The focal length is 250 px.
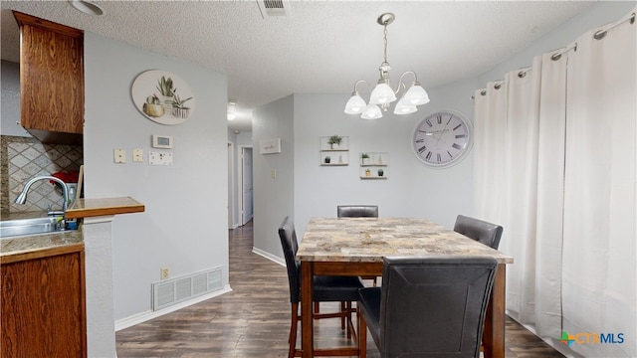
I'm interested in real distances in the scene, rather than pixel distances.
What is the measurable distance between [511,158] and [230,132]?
5147 millimetres

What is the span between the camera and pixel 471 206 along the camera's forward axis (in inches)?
112

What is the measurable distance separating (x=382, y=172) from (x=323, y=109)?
45.3 inches

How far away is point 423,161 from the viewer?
3158mm

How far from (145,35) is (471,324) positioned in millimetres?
2779

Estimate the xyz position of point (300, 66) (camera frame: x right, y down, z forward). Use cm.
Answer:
(-19, -114, 249)

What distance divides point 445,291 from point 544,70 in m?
1.90

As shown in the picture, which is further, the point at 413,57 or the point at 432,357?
the point at 413,57

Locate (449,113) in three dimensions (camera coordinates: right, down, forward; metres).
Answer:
(1.59, -0.79, 2.98)

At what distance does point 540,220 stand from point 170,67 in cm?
334

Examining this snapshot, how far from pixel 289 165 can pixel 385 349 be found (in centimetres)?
265

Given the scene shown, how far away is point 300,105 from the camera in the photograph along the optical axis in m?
3.31

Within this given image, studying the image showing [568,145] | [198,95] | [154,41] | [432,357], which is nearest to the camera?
[432,357]

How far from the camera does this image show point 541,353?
1.67 meters

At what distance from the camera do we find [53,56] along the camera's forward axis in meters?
1.80

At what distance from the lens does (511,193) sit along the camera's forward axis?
2.09m

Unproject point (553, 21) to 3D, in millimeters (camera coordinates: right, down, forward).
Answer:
(1689, -1132, 1764)

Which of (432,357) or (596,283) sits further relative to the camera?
(596,283)

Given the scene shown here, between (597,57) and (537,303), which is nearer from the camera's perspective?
(597,57)

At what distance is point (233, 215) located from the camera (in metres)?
5.79

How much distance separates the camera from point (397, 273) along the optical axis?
0.91 metres

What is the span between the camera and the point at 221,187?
264cm

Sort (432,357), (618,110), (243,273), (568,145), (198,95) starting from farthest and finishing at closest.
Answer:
(243,273) > (198,95) > (568,145) > (618,110) > (432,357)
